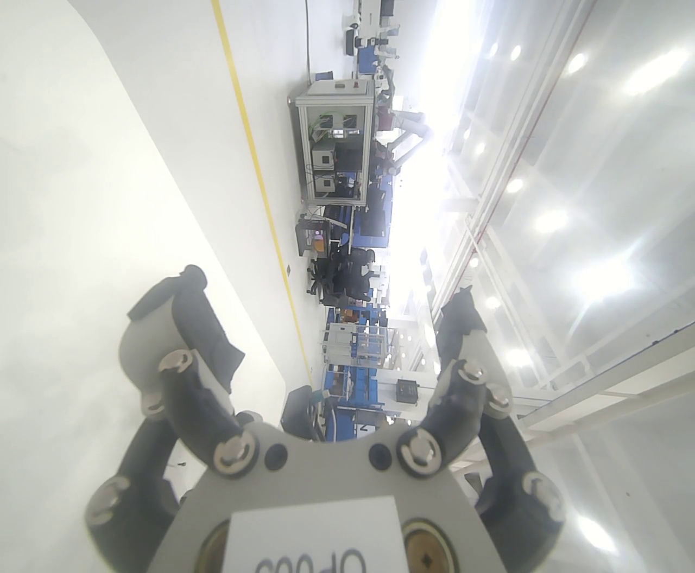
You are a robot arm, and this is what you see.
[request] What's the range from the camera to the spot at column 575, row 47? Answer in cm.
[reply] It's about 359.1 centimeters away.
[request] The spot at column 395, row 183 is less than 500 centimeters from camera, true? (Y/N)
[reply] Y
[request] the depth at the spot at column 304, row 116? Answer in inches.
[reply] Close to 105.6 inches.
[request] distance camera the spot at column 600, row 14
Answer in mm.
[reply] It's roughly 3278 millimeters from the lens.
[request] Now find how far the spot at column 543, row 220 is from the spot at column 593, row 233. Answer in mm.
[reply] About 812 millimeters.
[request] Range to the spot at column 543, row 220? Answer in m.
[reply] 3.979 meters, roughly.
